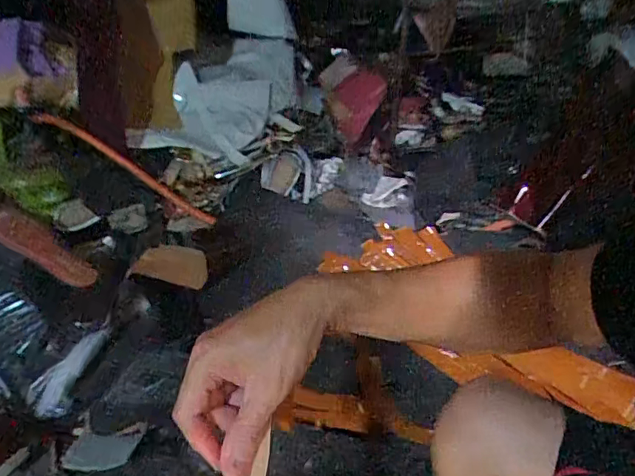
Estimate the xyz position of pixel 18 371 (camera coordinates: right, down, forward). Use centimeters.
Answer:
(-47.0, 21.0, 80.3)

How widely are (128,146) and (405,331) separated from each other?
1060 mm

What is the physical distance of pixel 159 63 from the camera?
1033 millimetres

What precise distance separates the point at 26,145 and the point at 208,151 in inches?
15.45

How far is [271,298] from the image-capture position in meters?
0.369

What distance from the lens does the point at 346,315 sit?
38.1 centimetres

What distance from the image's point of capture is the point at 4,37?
3.749ft

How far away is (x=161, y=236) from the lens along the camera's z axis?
1136 mm

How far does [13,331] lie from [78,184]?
388mm

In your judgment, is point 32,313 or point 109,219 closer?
point 32,313

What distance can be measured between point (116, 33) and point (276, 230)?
0.505m

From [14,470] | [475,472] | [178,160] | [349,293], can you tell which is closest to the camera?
[349,293]

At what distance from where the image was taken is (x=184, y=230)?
1.134 m

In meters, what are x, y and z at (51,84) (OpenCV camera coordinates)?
(-0.635, -0.366, 1.217)

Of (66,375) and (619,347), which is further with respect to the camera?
(66,375)

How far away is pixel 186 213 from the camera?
1134mm

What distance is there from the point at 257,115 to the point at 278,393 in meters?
1.131

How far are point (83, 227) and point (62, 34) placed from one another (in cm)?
43.6

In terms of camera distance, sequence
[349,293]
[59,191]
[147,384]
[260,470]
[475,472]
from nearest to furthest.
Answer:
[260,470] → [349,293] → [475,472] → [147,384] → [59,191]

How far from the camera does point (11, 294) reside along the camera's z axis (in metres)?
0.817

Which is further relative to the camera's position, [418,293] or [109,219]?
[109,219]

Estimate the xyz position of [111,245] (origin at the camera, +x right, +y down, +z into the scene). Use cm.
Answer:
(-44.7, 1.5, 110.6)

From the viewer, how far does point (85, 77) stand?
3.845 feet
